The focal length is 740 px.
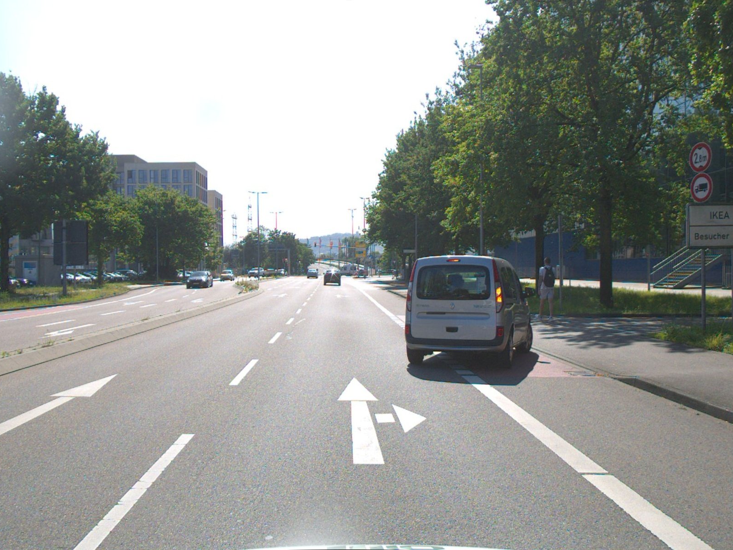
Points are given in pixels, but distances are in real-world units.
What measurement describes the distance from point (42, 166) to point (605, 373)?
41.8 m

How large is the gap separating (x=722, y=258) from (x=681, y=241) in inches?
1266

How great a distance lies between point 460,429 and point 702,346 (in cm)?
821

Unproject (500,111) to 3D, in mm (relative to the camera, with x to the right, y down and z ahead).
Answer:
(5325, -6169, 29398)

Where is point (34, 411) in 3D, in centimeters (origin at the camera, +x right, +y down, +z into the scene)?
(-361, 141, 795)

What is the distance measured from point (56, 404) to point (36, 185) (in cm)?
4162

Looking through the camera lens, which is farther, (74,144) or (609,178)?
(74,144)

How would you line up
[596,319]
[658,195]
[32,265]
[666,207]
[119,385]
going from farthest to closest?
[32,265] > [658,195] > [666,207] > [596,319] > [119,385]

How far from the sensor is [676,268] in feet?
154

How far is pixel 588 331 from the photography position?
58.7 ft

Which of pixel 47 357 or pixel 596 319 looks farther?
pixel 596 319

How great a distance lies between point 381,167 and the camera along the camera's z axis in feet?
241

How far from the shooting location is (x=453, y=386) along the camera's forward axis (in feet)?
33.5

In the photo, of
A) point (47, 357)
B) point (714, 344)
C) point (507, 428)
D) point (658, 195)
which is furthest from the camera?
point (658, 195)

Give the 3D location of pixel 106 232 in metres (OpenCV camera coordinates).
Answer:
(-24.29, -3.75, 68.37)

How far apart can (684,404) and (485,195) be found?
73.9ft

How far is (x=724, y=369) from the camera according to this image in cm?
1098

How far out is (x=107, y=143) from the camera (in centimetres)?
5038

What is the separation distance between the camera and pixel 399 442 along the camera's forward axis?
6.67m

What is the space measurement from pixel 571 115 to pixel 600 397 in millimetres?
28625

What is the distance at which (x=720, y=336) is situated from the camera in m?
13.5

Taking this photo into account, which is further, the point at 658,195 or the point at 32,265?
the point at 32,265

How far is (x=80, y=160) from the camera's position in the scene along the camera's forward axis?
48048mm
